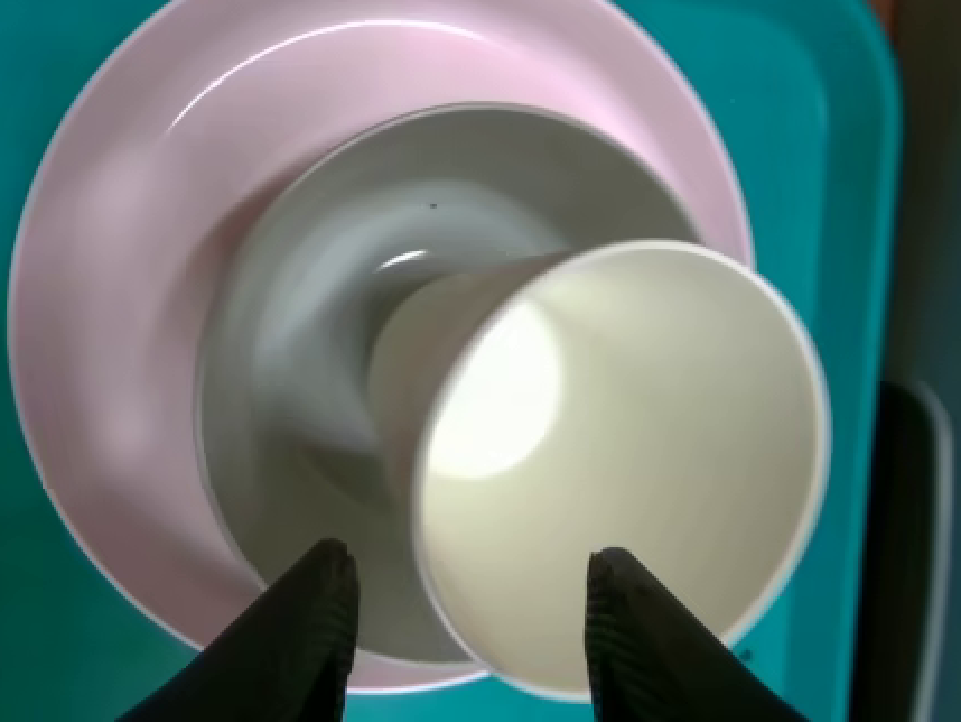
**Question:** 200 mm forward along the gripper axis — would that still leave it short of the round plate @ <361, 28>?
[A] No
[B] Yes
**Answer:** [A] No

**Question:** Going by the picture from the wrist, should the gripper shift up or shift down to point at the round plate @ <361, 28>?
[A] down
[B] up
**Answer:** [B] up

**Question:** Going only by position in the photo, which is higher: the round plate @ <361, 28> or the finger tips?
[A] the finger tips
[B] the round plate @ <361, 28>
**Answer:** [B] the round plate @ <361, 28>

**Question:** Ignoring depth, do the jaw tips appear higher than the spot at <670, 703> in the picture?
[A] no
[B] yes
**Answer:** [B] yes

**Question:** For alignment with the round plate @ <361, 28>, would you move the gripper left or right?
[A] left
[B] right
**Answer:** [A] left

